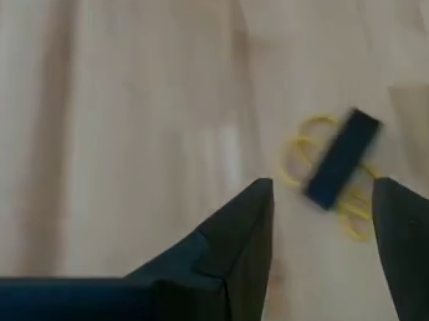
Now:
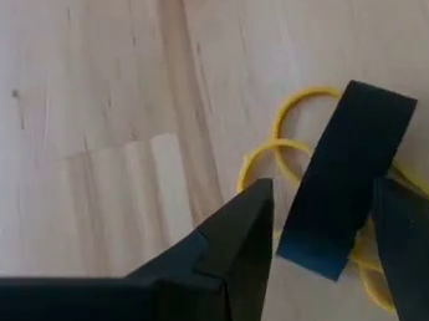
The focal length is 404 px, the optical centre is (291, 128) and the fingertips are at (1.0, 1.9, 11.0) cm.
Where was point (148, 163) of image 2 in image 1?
[217, 142]
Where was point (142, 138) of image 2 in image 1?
[214, 127]
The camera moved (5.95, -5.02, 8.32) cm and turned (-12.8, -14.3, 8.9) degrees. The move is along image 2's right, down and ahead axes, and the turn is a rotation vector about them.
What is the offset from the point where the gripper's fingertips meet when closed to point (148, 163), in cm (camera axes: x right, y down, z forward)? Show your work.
Same point in image 1: (217, 142)
Lens distortion: small
Corrected for the turn = (217, 142) rotated by (12.8, 14.3, -8.9) degrees = (314, 55)
Parallax in x = 314 - 148 = 166 px
Pixels from centre = 314 - 291 = 23 px
Depth = (focal length · move right - pixels from centre · move ahead) / parallax = (404 · 5.95 - 23 · 8.32) / 166 = (2403.8 - 191.36) / 166 = 2212.44 / 166 = 13.3 cm
Right of the camera = (x - centre x) · depth / focal length = (148 - 291) · 13.3 / 404 = -4.7 cm
Down from the camera = (y - centre y) · depth / focal length = (163 - 128) · 13.3 / 404 = 1.2 cm
Offset = (right, down, depth) - fingertips = (-4.7, 1.2, 13.3) - (1.0, 1.9, 11.0) = (-5.7, -0.7, 2.3) cm
Between the fingers? no
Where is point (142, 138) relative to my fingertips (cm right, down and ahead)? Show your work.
Same point in image 1: (214, 127)
Lens distortion: small
Corrected for the turn = (214, 127) rotated by (12.8, 14.3, -8.9) degrees = (309, 40)
Parallax in x = 309 - 142 = 167 px
Pixels from centre = 309 - 291 = 18 px
Depth = (focal length · move right - pixels from centre · move ahead) / parallax = (404 · 5.95 - 18 · 8.32) / 167 = (2403.8 - 149.76) / 167 = 2254.04 / 167 = 13.5 cm
Right of the camera = (x - centre x) · depth / focal length = (142 - 291) · 13.5 / 404 = -5.0 cm
Down from the camera = (y - centre y) · depth / focal length = (138 - 128) · 13.5 / 404 = 0.3 cm
Offset = (right, down, depth) - fingertips = (-5.0, 0.3, 13.5) - (1.0, 1.9, 11.0) = (-6.0, -1.6, 2.5) cm
Between the fingers? no
